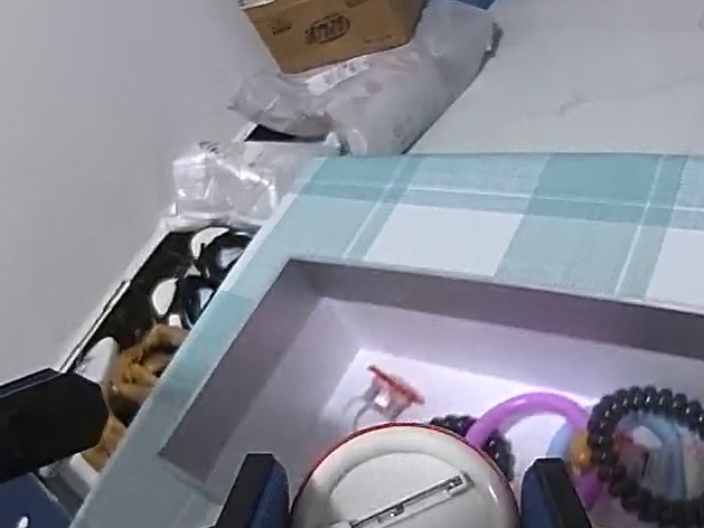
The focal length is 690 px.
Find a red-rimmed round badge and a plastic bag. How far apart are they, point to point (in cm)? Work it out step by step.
Red-rimmed round badge: pixel (404, 524), depth ≈ 11.6 cm
Plastic bag: pixel (374, 104), depth ≈ 107.3 cm
Difference in the image plane ≈ 35.1 cm
Depth difference = 107.3 − 11.6 = 95.7 cm
Total distance = √(difference in the image plane² + depth difference²) = √(35.1² + 95.7²) = 101.9 cm
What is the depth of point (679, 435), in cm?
20.2
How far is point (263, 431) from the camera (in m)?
0.27
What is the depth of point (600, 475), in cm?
18.8
